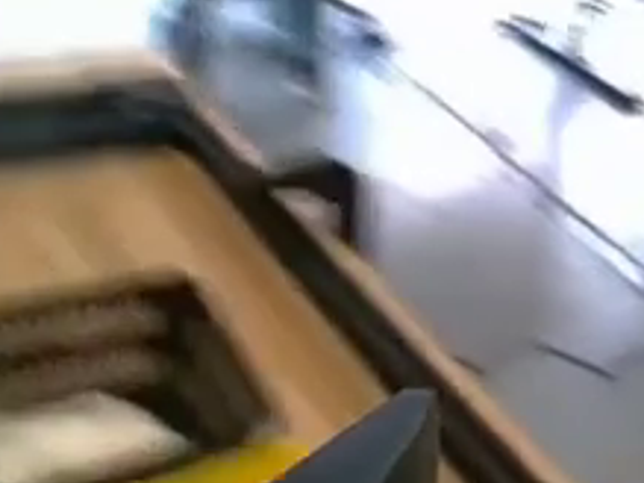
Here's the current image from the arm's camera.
Input: From the camera's point of view, is point (x=310, y=125) or point (x=548, y=293) farther away? Tell me briefly.
Output: Point (x=310, y=125) is further.
Input: From the camera's point of view, is point (x=174, y=42) or point (x=542, y=340) farther away? Tell me briefly.
Output: Point (x=174, y=42) is further.
Input: From the camera's point of view, is point (x=604, y=160) or point (x=104, y=410) farther away? Tell me briefly.
Output: Point (x=604, y=160) is further.
Input: Length of the straight line joining point (x=174, y=42) and point (x=310, y=125)? A rough figure will do. Tell me briefly.
Output: Somewhere around 0.5 m.
Input: Point (x=604, y=160) is how far from point (x=542, y=340)? A rough figure will do. Tell me briefly.
Output: Estimated: 1.0 m.
Input: Camera distance of point (x=507, y=481)? A rough figure will do. Tell me briefly.
Output: Maybe 0.4 m.
